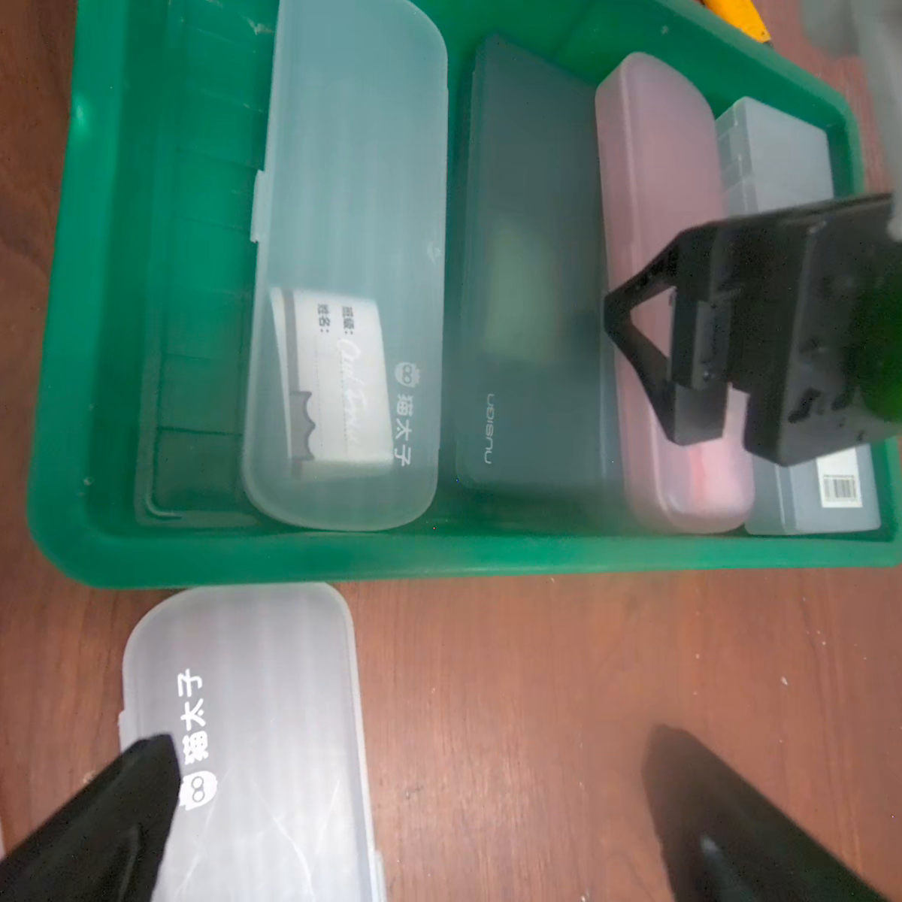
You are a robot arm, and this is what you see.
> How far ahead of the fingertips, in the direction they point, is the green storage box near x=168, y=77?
16.9 cm
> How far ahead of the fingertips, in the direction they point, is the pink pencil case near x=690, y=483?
13.0 cm
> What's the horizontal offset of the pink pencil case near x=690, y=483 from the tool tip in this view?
right by 11.9 cm
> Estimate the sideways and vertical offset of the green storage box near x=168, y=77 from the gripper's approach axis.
left by 9.3 cm, then up by 12.4 cm
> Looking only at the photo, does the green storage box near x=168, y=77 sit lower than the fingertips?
no
